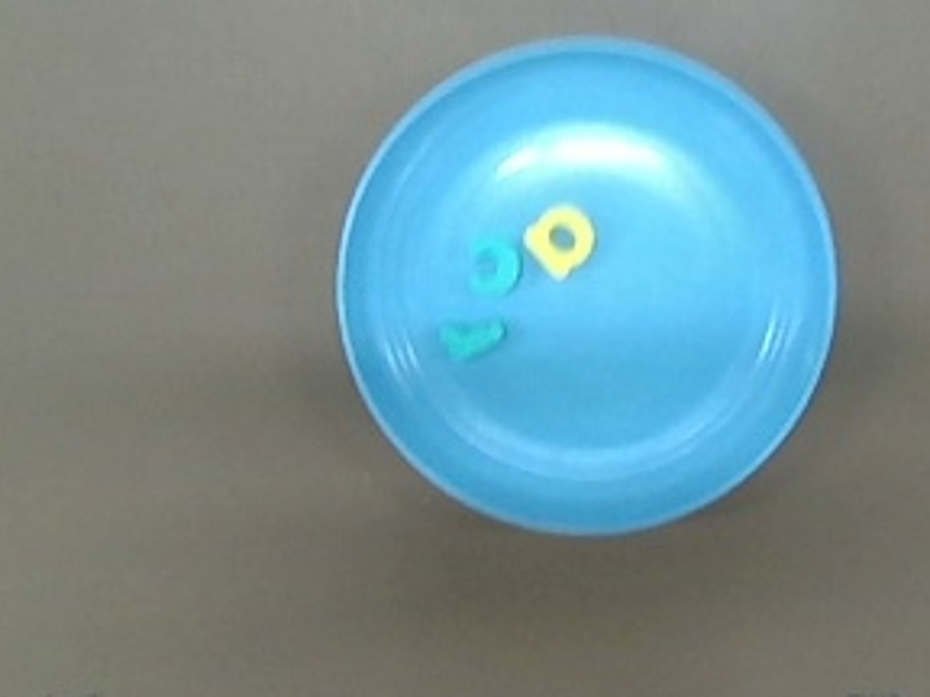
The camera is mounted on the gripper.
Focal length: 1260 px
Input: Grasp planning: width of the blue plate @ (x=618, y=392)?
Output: 195 mm
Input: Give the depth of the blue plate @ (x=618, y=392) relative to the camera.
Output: 516 mm
